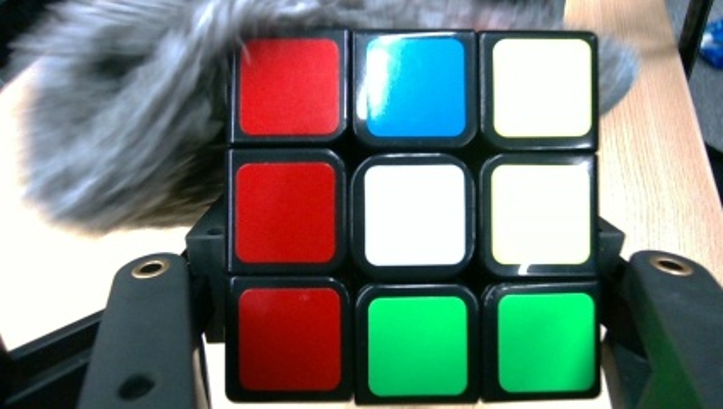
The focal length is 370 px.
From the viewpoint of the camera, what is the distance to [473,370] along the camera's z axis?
6.9 cm

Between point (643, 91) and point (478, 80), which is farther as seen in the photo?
point (643, 91)

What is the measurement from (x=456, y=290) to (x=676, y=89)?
0.840ft

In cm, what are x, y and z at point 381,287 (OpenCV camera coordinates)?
(0.4, 1.5, 7.0)

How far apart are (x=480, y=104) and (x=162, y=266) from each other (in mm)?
68

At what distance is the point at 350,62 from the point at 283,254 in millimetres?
38

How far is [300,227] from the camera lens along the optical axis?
0.230ft

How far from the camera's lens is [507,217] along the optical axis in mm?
70

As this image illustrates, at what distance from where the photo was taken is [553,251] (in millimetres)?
70

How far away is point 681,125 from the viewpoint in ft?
0.707

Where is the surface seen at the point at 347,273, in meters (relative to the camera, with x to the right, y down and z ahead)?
(-0.003, 0.013, 0.072)

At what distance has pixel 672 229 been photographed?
0.606ft

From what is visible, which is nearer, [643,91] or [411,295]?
[411,295]

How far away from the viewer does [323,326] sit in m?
0.070

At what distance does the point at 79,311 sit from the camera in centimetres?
22.3

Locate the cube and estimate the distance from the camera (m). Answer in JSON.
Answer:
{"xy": [413, 218], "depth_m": 0.069}
